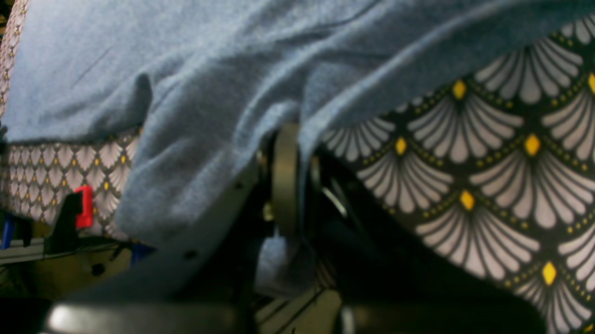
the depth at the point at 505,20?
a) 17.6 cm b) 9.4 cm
b
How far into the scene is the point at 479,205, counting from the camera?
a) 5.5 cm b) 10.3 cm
b
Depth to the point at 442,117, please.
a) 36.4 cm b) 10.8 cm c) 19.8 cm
b
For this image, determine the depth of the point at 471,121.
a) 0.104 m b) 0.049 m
a
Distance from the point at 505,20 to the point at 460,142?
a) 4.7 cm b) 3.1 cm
a
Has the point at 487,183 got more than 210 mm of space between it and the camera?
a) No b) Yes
a
